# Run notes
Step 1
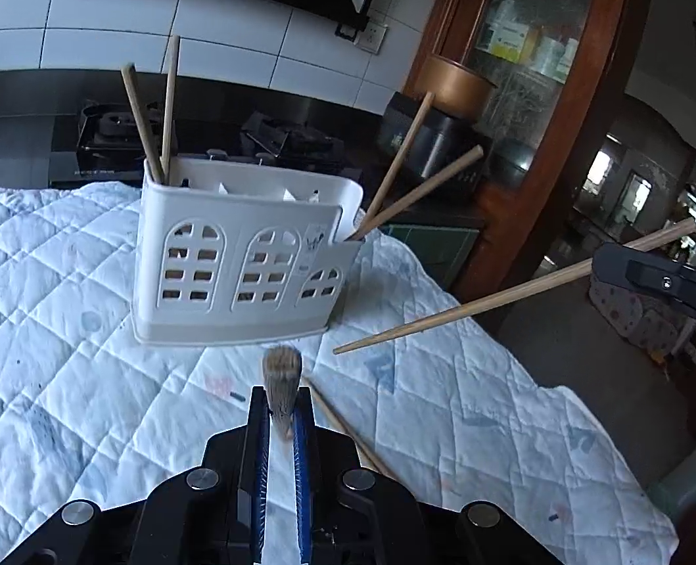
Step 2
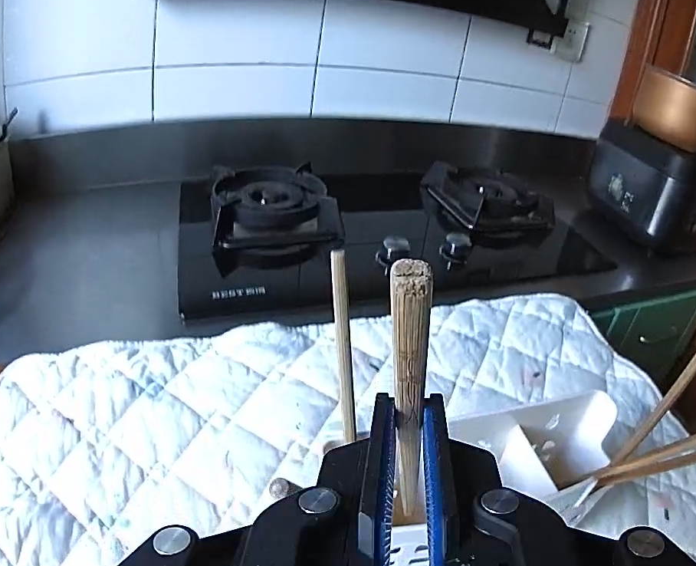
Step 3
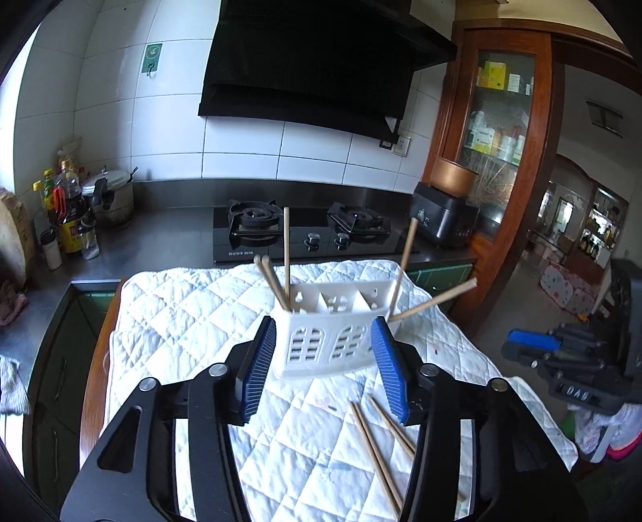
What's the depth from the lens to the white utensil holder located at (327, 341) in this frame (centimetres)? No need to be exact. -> 32
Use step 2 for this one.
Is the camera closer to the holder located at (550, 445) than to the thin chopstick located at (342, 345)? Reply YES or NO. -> NO.
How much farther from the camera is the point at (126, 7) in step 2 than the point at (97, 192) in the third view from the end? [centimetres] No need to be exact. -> 24
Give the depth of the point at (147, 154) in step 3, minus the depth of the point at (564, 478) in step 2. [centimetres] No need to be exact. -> 46
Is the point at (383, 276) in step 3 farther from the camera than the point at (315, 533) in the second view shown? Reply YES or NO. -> YES.
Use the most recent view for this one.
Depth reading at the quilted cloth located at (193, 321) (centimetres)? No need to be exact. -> 41
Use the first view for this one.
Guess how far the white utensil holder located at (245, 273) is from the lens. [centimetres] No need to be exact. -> 31
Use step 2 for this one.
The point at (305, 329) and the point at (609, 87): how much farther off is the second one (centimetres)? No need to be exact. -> 57
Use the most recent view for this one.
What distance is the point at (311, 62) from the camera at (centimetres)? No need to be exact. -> 74
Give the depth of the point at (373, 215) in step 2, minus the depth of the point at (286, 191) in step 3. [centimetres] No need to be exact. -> -22
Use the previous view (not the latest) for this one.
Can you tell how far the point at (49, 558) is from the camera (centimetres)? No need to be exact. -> 27
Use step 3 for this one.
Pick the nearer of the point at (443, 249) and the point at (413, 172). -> point at (443, 249)
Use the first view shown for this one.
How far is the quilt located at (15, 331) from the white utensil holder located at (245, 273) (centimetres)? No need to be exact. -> 21
